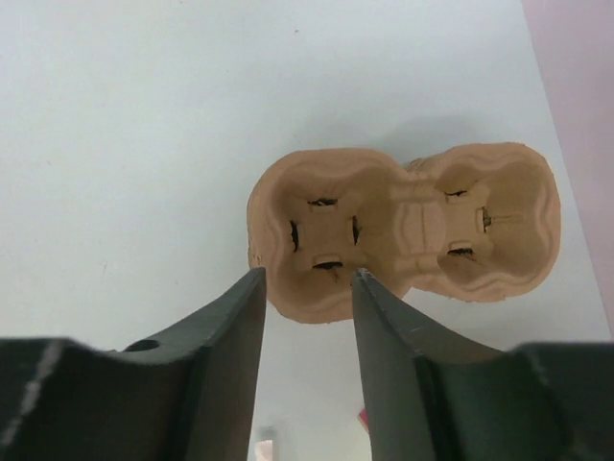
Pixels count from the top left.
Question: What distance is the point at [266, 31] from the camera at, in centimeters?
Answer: 31 centimeters

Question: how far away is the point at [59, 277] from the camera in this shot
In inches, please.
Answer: 11 inches

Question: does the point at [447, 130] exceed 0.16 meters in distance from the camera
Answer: Yep

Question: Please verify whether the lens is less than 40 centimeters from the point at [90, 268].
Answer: Yep

